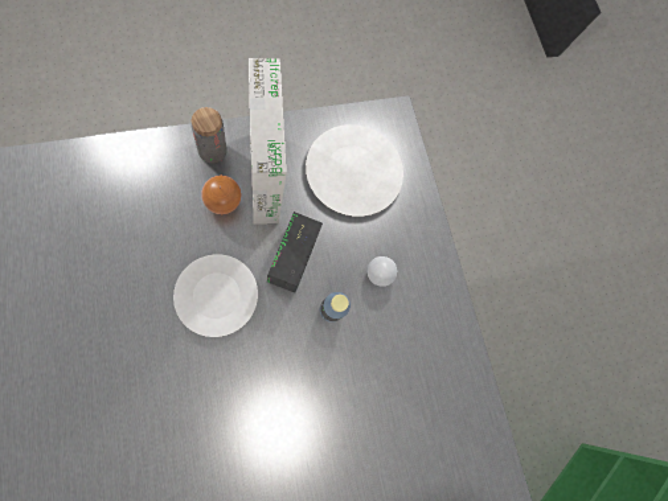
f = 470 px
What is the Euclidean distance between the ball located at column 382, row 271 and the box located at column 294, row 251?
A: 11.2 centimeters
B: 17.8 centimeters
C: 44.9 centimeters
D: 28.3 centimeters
B
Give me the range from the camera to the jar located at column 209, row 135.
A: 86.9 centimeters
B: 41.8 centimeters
A
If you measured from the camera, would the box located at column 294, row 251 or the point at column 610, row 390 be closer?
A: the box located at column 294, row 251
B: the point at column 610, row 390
A
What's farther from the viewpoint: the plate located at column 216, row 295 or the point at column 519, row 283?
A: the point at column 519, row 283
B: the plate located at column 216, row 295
A
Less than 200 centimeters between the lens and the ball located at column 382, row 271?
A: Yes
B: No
A
